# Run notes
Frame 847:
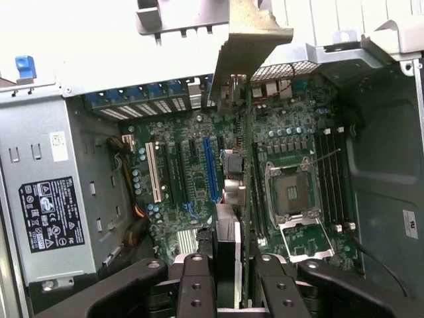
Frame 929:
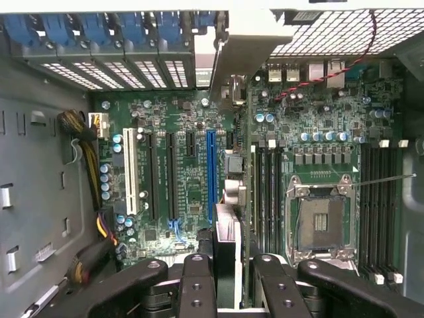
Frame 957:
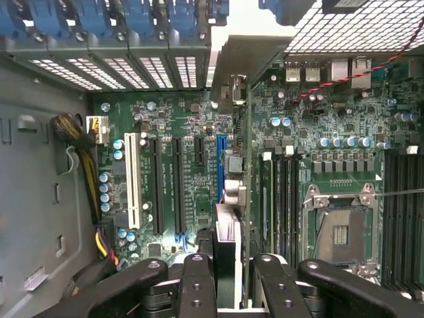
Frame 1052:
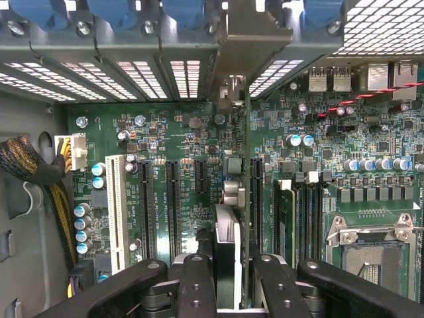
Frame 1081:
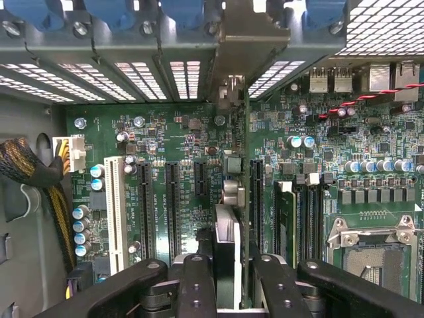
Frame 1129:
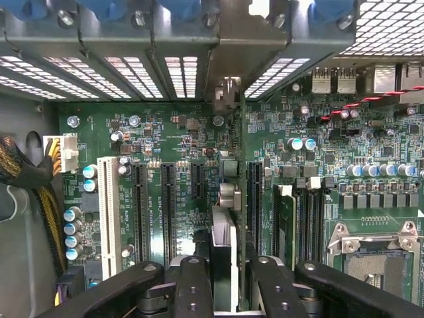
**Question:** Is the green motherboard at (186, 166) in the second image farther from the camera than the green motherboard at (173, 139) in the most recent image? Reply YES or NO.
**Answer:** YES

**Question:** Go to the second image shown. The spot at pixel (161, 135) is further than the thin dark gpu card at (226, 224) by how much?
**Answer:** Around 5.5 inches

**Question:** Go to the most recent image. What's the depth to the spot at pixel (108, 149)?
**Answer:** Around 7.2 inches

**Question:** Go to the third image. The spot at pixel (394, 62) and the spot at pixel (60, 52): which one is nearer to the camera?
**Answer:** The spot at pixel (60, 52)

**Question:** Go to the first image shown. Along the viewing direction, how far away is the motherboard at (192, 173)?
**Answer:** Around 15.2 inches

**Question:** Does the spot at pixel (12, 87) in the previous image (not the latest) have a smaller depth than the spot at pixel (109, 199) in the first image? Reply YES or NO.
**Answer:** YES

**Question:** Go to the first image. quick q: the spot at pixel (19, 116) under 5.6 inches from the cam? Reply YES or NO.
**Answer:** NO

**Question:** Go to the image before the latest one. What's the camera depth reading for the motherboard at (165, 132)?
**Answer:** Around 7.5 inches

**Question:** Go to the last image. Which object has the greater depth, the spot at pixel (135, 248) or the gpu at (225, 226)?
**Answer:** The spot at pixel (135, 248)

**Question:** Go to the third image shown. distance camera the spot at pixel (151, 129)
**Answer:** Around 9.5 inches

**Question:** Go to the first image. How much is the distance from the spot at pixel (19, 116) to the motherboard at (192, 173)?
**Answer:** Around 8.6 inches

